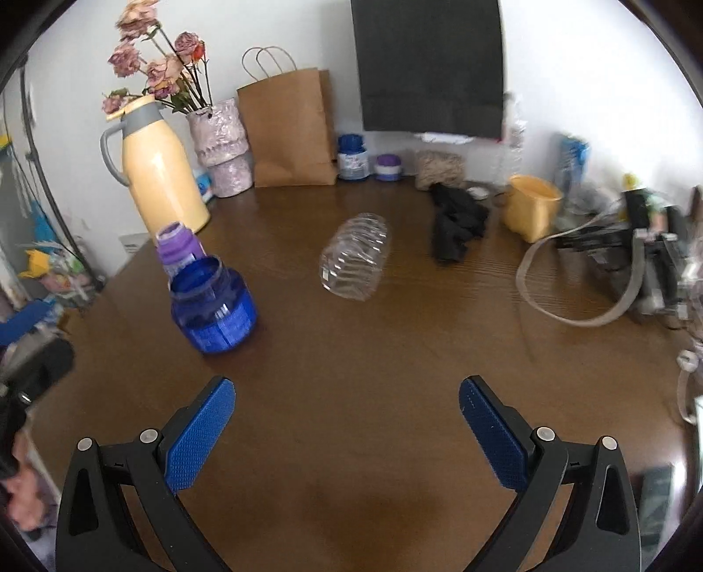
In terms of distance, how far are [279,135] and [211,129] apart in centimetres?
15.8

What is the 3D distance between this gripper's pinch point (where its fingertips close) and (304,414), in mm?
115

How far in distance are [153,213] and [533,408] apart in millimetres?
635

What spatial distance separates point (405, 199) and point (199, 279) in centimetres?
38.0

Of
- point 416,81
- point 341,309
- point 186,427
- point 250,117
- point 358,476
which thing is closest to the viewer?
point 186,427

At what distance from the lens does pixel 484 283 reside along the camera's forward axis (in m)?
0.306

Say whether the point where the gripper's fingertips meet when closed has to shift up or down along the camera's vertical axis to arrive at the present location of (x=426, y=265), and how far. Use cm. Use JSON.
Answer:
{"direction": "up", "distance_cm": 7.8}

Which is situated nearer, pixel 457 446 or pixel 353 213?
pixel 457 446

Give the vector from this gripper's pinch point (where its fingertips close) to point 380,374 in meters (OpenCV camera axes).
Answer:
(0.028, 0.033, 0.109)

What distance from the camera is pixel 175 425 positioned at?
6.7cm

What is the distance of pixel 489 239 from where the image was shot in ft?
1.209

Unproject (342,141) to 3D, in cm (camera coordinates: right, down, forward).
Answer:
(-1.4, -32.7, 50.0)

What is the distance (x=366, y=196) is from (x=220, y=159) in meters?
0.343

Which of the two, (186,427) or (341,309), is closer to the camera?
(186,427)

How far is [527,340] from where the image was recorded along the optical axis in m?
0.241

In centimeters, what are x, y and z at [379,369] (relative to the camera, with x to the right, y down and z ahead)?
(2.8, 6.5, 24.2)

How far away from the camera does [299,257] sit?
0.371 meters

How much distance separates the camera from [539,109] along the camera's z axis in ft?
1.159

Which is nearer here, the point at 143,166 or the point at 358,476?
the point at 358,476

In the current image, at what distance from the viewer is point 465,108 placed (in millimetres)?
341

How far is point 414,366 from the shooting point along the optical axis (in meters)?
0.240

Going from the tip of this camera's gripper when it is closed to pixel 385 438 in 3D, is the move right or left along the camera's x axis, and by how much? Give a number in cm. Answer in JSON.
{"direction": "right", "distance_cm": 2.9}

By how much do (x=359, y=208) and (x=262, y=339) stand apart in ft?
0.957

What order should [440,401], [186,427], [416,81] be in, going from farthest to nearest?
[416,81], [440,401], [186,427]

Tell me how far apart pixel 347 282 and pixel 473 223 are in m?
0.204

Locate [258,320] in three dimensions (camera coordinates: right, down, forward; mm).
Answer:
(-102, 26, 295)

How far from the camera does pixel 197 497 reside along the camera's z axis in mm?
158
